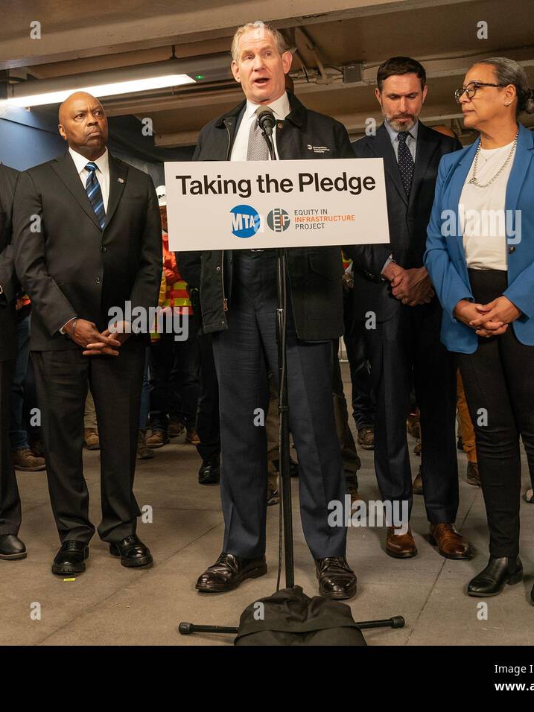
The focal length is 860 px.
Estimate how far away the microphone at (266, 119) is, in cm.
255.5
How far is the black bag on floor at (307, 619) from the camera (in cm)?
233.6
